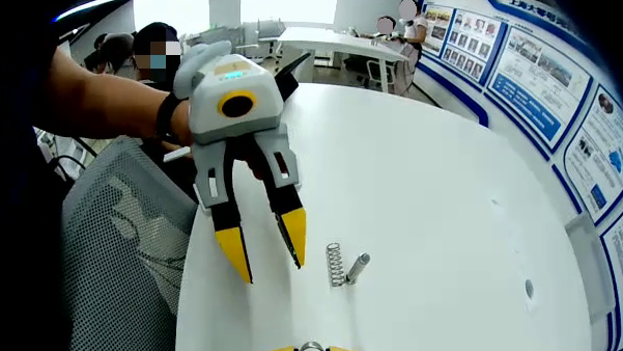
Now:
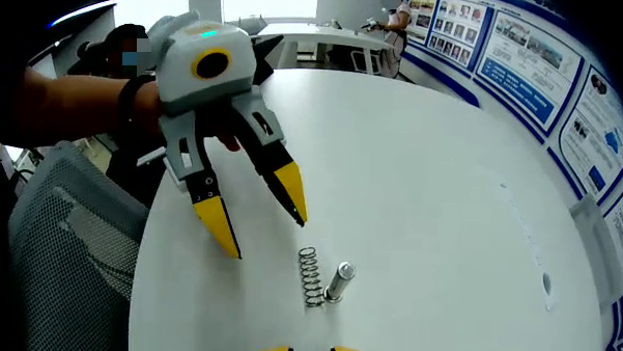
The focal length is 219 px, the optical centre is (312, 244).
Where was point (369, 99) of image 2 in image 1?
[383, 119]
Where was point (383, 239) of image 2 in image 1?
[388, 240]
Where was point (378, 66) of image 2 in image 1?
[393, 77]
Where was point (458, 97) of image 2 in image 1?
[467, 113]
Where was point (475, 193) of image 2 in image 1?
[467, 208]
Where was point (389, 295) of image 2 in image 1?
[391, 282]
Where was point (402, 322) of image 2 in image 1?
[400, 302]
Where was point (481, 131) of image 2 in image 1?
[482, 150]
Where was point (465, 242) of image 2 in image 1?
[454, 247]
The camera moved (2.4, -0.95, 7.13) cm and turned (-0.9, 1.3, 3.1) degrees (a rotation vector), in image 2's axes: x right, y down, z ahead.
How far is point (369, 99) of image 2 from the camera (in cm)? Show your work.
Match in image 1: (383, 119)
Lens distortion: too large to triangulate
Depth by eye ≈ 39.4 cm
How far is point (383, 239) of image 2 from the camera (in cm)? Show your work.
Match in image 1: (388, 240)
Lens distortion: small
Corrected for the turn = (388, 240) rotated by (0.9, -1.3, -3.1) degrees = (382, 233)
Shift in y = 233 − 239 = -6 px, too small to triangulate
Depth by eye ≈ 21.7 cm
